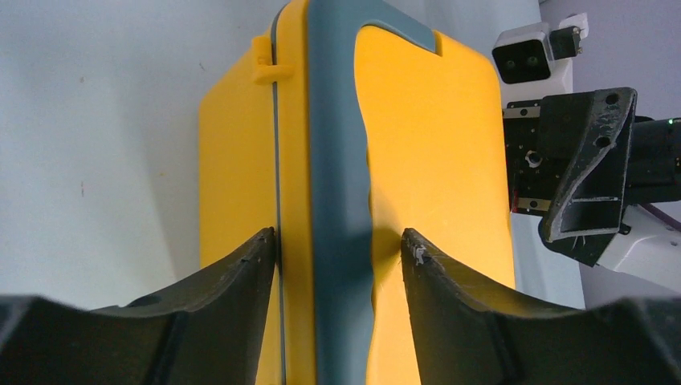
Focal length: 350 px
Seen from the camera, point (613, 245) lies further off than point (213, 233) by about 0.125 meters.
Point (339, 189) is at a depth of 0.127 meters.
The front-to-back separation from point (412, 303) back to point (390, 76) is 0.029 meters.
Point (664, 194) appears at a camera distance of 0.286 meters.
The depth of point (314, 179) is 0.127 meters.
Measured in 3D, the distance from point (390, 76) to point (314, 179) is 0.062 meters.
